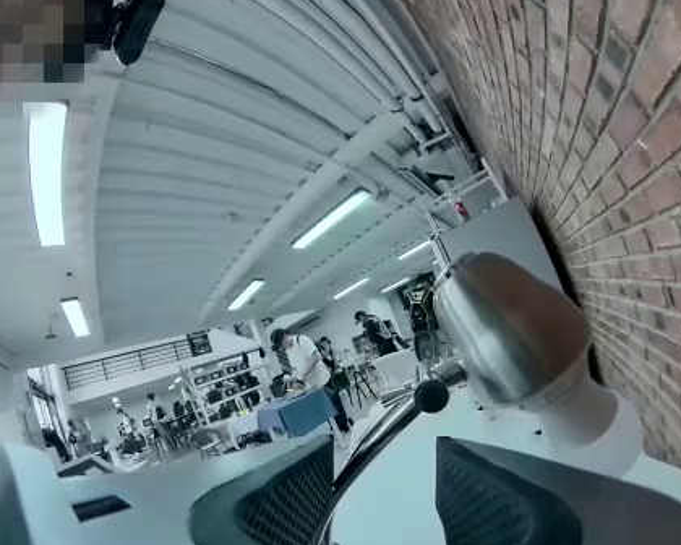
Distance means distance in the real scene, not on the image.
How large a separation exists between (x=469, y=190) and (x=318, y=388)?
2572mm

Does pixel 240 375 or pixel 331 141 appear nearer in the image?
pixel 331 141

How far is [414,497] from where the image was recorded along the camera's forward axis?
1.315 ft

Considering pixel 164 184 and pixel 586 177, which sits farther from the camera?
pixel 164 184

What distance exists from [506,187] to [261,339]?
446.4cm

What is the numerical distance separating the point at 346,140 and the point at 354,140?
107mm

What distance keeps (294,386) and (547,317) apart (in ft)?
11.510

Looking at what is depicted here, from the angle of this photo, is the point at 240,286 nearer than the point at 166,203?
No

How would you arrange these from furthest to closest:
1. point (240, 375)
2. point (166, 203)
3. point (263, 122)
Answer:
point (240, 375) > point (166, 203) > point (263, 122)

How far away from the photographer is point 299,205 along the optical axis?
2.857m

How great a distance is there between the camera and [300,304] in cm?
471.7

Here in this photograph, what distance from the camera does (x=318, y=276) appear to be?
4755 mm

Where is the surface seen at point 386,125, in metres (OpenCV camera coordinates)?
(0.387, -1.370, 2.136)

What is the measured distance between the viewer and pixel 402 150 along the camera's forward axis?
2.746m

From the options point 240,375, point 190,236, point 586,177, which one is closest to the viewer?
point 586,177

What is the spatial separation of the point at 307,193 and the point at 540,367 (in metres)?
2.887

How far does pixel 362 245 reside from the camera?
14.968 ft

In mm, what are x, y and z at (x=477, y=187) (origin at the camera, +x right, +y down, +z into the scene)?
(1051, -710, 1743)

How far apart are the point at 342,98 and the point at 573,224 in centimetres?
199.6

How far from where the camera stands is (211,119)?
1684 millimetres

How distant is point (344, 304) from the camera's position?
189.96 inches

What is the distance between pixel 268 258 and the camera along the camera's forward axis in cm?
387.1

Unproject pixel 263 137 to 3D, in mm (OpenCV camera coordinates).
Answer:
(-677, -1175, 2045)
